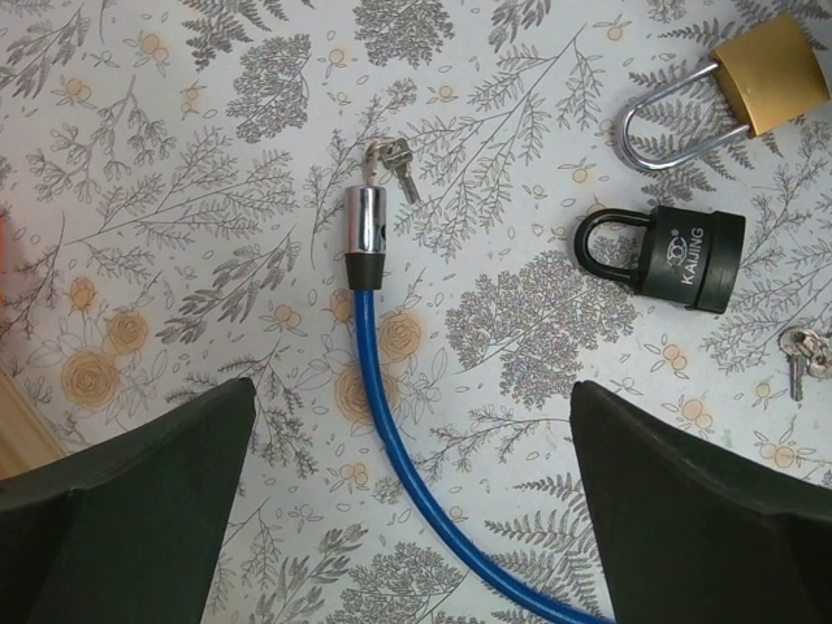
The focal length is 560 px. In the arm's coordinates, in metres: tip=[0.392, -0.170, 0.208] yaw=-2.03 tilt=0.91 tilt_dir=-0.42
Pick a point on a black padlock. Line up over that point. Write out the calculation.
Black padlock: at (690, 252)
Where the gripper would land: (433, 360)
Offset right in the picture ≈ 0.144 m
Offset up in the picture ≈ 0.061 m
Picture right, in the arm's axes = (cos(yaw), sin(yaw)) = (cos(-2.03), sin(-2.03)) = (-0.443, -0.896)
Picture up, in the arm's axes = (-sin(yaw), cos(yaw)) = (0.896, -0.443)
Move = offset right × picture right + offset up × picture up = 0.144 × (-0.443, -0.896) + 0.061 × (0.896, -0.443) = (-0.009, -0.156) m
Target = tip + move = (0.392, -0.170) + (-0.009, -0.156) = (0.383, -0.326) m
Length of the move = √((-0.009)² + (-0.156)²) = 0.156 m
Already lined up (within 0.02 m)? 0.156 ≥ 0.02, so no
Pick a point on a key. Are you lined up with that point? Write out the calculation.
Key: at (395, 155)
Where the gripper would land: (433, 360)
Offset right in the picture ≈ -0.023 m
Offset up in the picture ≈ 0.126 m
Picture right, in the arm's axes = (cos(yaw), sin(yaw)) = (cos(-2.03), sin(-2.03)) = (-0.443, -0.896)
Picture up, in the arm's axes = (-sin(yaw), cos(yaw)) = (0.896, -0.443)
Move = offset right × picture right + offset up × picture up = -0.023 × (-0.443, -0.896) + 0.126 × (0.896, -0.443) = (0.123, -0.035) m
Target = tip + move = (0.392, -0.170) + (0.123, -0.035) = (0.515, -0.205) m
Length of the move = √(0.123² + (-0.035)²) = 0.128 m
Lined up (within 0.02 m)? 0.128 ≥ 0.02, so no
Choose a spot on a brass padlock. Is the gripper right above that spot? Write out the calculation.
Brass padlock: at (763, 65)
Where the gripper would land: (433, 360)
Offset right in the picture ≈ 0.188 m
Offset up in the picture ≈ 0.168 m
Picture right, in the arm's axes = (cos(yaw), sin(yaw)) = (cos(-2.03), sin(-2.03)) = (-0.443, -0.896)
Picture up, in the arm's axes = (-sin(yaw), cos(yaw)) = (0.896, -0.443)
Move = offset right × picture right + offset up × picture up = 0.188 × (-0.443, -0.896) + 0.168 × (0.896, -0.443) = (0.067, -0.243) m
Target = tip + move = (0.392, -0.170) + (0.067, -0.243) = (0.459, -0.413) m
Length of the move = √(0.067² + (-0.243)²) = 0.252 m
Lined up (within 0.02 m)? 0.252 ≥ 0.02, so no
